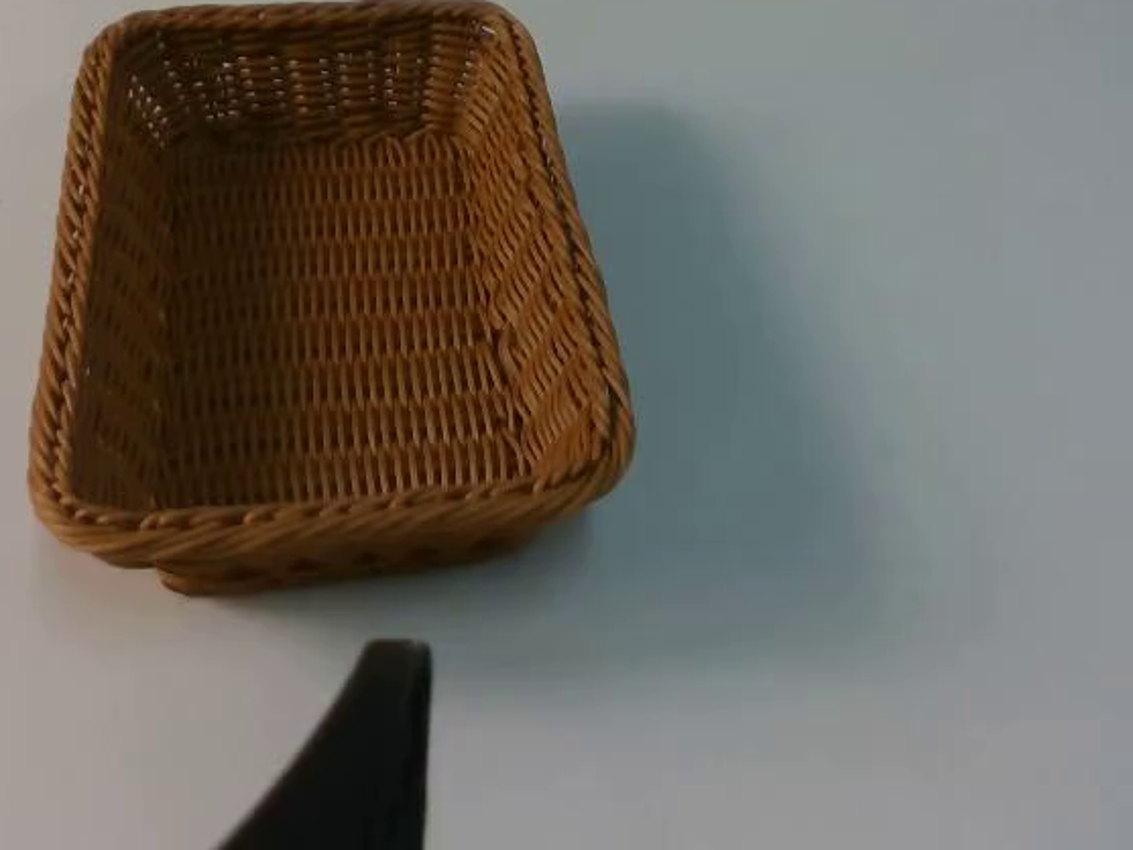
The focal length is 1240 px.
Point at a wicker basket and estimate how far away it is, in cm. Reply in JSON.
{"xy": [330, 293], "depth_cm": 53.3}
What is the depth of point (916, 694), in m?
0.421
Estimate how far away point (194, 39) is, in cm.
55.1
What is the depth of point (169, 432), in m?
0.483
